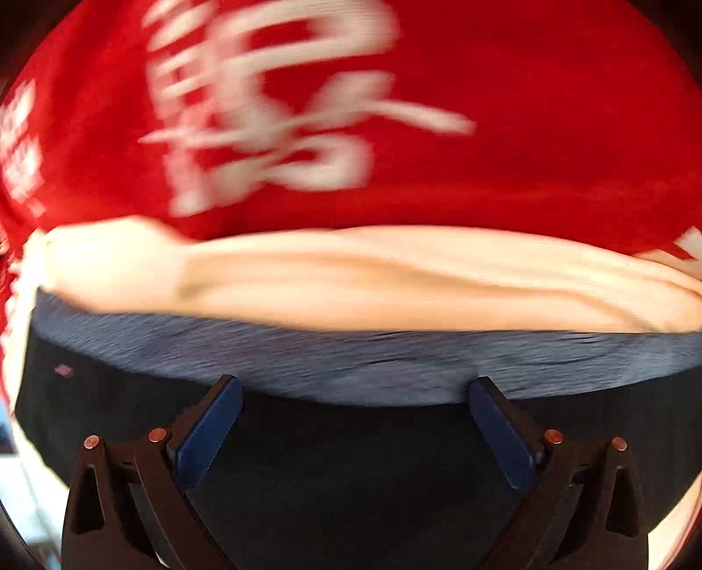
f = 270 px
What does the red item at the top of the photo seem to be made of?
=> Soft fabric
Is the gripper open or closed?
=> The gripper is open.
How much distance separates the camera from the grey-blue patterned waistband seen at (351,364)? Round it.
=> It's about 12 cm away.
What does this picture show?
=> A two-fingered gripper is held over a black fabric item with a grey-blue band, next to cream and red fabric, the red one bearing large pale characters.
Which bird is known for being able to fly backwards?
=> The hummingbird is known for flying backwards.
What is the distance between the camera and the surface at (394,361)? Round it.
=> 11 cm or so.
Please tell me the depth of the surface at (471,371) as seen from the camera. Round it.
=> Roughly 11 cm.
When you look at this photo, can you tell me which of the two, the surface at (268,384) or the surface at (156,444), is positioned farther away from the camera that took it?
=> That would be the surface at (268,384).
